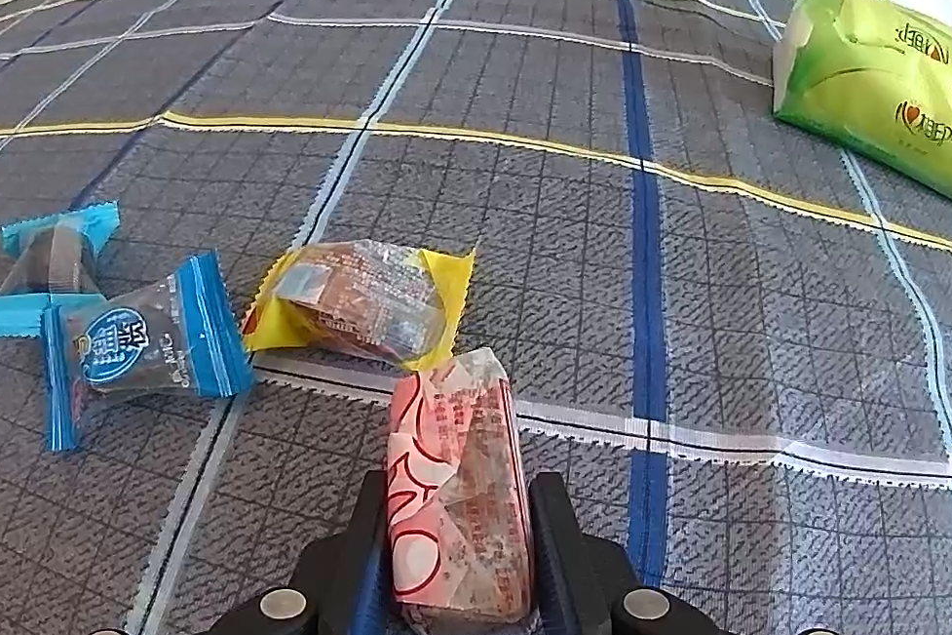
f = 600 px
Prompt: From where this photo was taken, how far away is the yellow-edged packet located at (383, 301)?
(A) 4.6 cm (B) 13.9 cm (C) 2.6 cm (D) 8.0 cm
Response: B

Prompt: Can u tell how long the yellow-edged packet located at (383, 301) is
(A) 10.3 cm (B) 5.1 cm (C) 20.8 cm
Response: B

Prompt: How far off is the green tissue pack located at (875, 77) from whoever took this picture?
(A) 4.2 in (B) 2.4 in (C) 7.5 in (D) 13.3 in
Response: C

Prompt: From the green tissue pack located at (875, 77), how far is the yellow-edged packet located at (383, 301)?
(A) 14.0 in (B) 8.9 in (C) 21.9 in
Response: B

